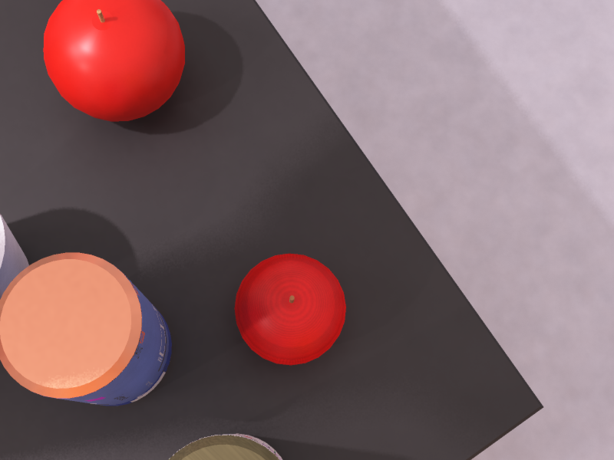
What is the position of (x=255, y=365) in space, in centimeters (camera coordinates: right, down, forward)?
(-3.0, 8.1, 47.7)

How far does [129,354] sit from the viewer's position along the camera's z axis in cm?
35.8

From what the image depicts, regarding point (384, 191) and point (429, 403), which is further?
point (384, 191)

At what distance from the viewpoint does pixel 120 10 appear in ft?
1.468

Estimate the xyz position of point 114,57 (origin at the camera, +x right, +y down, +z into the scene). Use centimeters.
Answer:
(-10.6, -9.5, 44.4)

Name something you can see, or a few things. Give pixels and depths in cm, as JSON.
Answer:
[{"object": "can", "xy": [82, 332], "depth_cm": 35.7}]

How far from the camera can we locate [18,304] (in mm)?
358

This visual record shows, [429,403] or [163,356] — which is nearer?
[163,356]

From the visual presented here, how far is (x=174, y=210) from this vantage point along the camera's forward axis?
49.8cm

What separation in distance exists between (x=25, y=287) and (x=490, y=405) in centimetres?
27.4

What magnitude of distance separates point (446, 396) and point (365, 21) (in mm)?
935

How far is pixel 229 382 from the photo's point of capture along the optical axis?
47.4 centimetres

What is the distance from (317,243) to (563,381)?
2.629 ft

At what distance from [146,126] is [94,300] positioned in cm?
17.9

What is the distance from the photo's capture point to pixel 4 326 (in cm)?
35.6

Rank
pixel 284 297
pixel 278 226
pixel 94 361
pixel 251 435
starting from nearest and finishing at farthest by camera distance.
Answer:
pixel 94 361 → pixel 284 297 → pixel 251 435 → pixel 278 226

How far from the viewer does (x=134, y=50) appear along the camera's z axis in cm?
44.6

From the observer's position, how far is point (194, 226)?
0.496m
